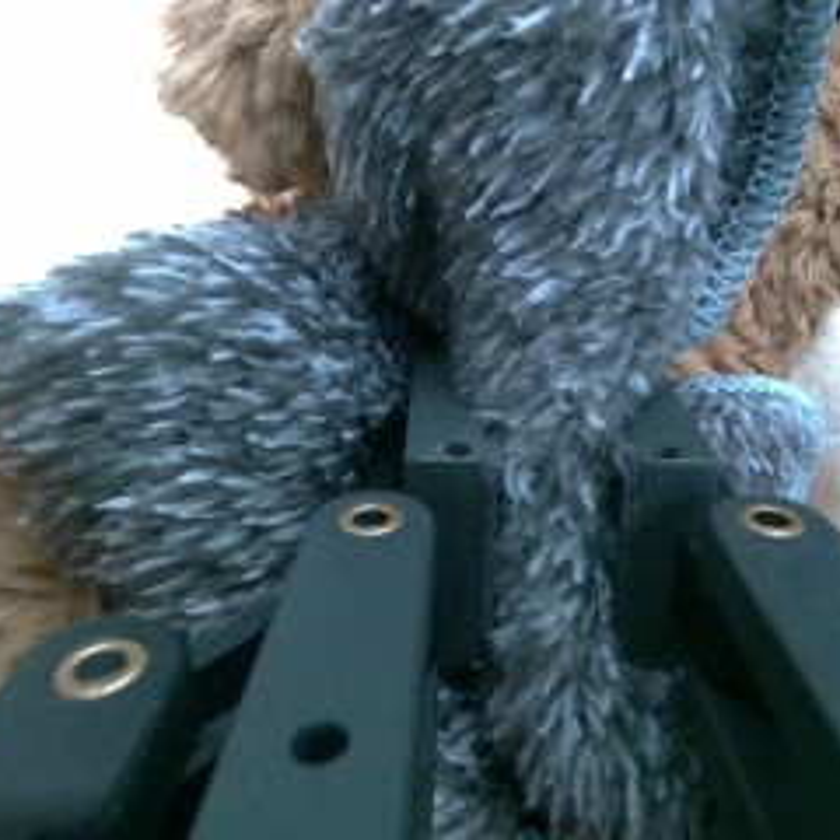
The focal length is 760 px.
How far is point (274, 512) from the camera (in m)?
0.097
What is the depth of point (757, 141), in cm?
11.5
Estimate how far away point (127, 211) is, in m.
0.248
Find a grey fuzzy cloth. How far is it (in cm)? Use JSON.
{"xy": [568, 134], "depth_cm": 8.6}
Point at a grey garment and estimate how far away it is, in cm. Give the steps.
Location: (183, 376)
Opposite edges: (29, 493), (394, 330)
Size in pixels = √((394 - 29)² + (493 - 330)²) = 400 px
Actual size ≈ 5.1 cm
Depth = focal length × actual size / size in pixels = 760 × 5.1 / 400 = 9.7 cm
